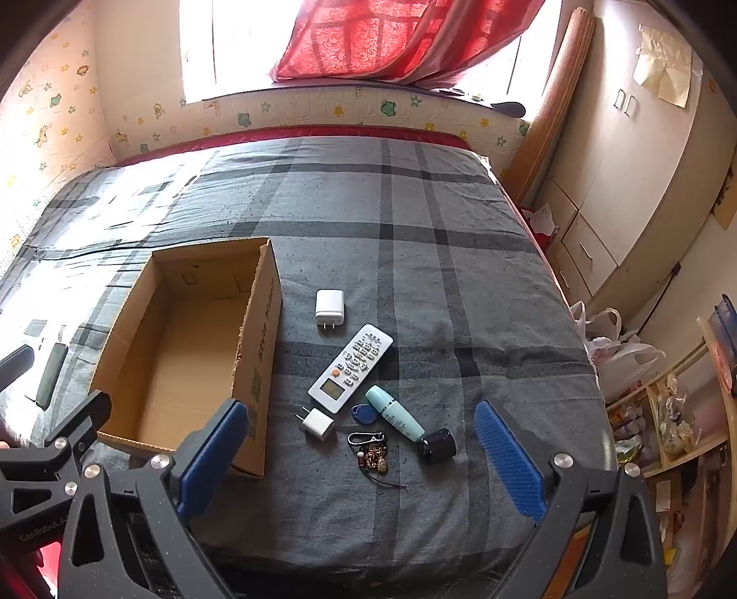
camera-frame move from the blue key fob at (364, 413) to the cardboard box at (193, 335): 10.8 in left, 3.6 in up and 2.0 in forward
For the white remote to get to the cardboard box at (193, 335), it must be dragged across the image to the left.
